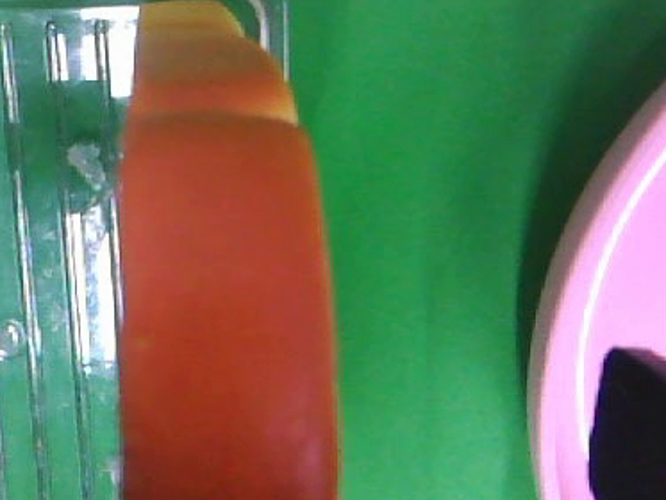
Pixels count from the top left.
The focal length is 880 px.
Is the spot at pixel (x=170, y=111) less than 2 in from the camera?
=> no
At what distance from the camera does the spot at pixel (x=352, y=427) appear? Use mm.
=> roughly 229 mm
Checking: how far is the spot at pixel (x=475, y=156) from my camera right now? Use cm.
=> roughly 21 cm
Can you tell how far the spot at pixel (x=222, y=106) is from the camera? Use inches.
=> roughly 4 in
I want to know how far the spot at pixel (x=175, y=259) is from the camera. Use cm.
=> roughly 8 cm
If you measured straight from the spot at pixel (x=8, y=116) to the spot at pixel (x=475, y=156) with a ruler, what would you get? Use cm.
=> roughly 11 cm
